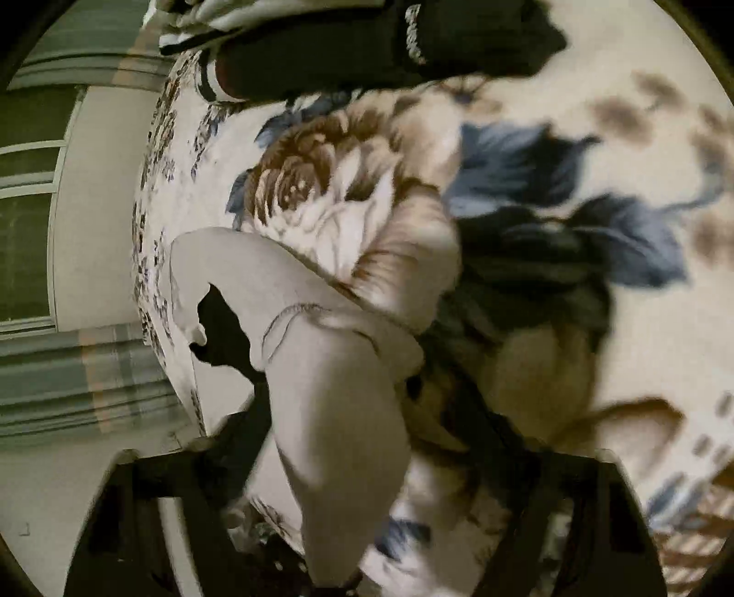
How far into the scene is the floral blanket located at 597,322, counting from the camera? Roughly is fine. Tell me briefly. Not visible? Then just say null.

The distance between the lens and the floral blanket located at 597,322 is 9 centimetres.

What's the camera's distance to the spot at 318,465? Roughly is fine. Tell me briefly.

The camera is separated from the spot at 318,465 by 8 centimetres.

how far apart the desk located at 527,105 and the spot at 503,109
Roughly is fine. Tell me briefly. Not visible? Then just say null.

null

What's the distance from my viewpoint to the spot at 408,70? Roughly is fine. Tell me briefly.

The distance from the camera to the spot at 408,70 is 13 centimetres.

